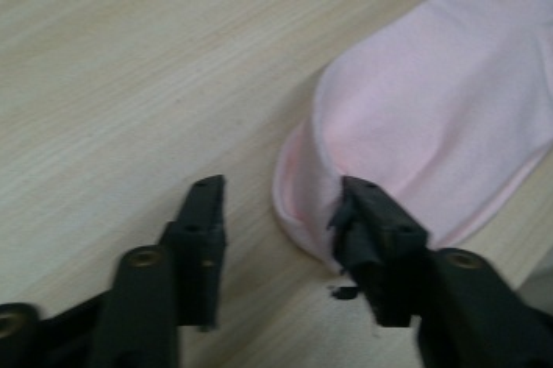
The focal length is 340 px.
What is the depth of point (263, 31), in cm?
14.5
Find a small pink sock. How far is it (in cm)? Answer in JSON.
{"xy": [449, 99], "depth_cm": 13.0}
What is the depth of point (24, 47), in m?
0.130
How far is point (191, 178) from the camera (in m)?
0.123
